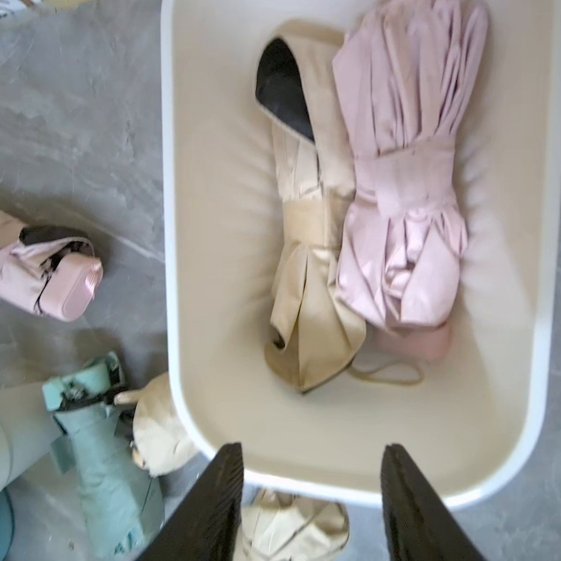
If the arm adds an item to the left end of the row formed by the beige umbrella at [319, 330] and the pink umbrella at [406, 63], which one does it go next to, the beige umbrella at [319, 330] or the pink umbrella at [406, 63]? The beige umbrella
Taking horizontal pixel position as a number rising toward the right, does the pink umbrella at [406, 63] score higher than the beige umbrella at [319, 330]? Yes
